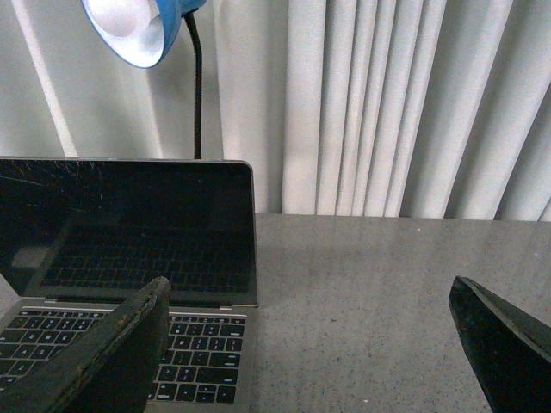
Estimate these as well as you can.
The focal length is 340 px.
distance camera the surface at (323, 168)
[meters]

0.576 m.

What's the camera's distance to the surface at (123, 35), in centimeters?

35.6 cm.

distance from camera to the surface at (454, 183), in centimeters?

61.5 cm.

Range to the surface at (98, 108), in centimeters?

56.6 cm.

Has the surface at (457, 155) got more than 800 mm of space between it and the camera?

No.

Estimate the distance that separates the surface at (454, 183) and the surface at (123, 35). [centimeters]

56.3 cm.

